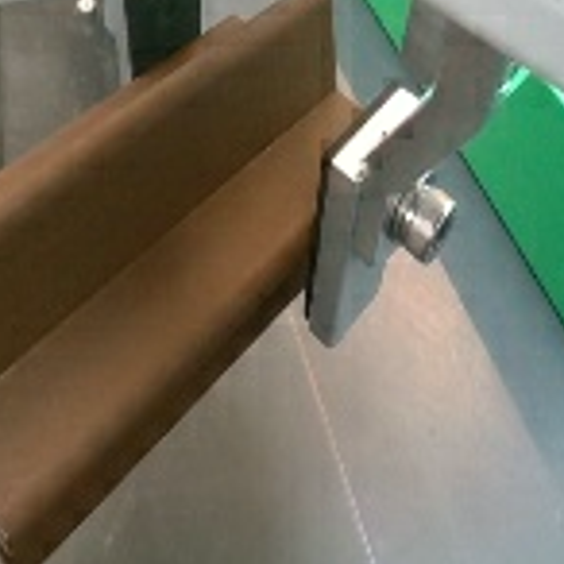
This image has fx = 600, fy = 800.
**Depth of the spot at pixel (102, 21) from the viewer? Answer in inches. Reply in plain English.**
Relative to the camera, the spot at pixel (102, 21) sits at a depth of 12.1 inches.

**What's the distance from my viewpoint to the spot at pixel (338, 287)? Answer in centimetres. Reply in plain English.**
The depth of the spot at pixel (338, 287) is 13.7 centimetres.

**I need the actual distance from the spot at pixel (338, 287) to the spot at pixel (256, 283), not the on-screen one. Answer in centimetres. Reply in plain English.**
The 3D distance between the spot at pixel (338, 287) and the spot at pixel (256, 283) comes to 1.8 centimetres.

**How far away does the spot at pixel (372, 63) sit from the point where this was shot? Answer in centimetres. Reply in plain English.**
From where the picture was taken, the spot at pixel (372, 63) is about 32.1 centimetres away.

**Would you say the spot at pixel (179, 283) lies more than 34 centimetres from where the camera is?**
No.

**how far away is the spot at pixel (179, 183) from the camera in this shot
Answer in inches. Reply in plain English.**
From where the picture was taken, the spot at pixel (179, 183) is about 5.7 inches away.

